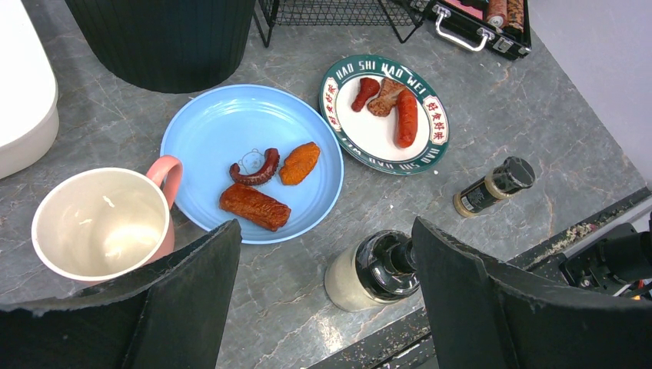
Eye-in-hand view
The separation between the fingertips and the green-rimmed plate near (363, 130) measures 32.7 centimeters.
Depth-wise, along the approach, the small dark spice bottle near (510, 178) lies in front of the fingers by 16.2 centimeters.
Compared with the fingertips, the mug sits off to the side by 19.5 centimeters to the left.
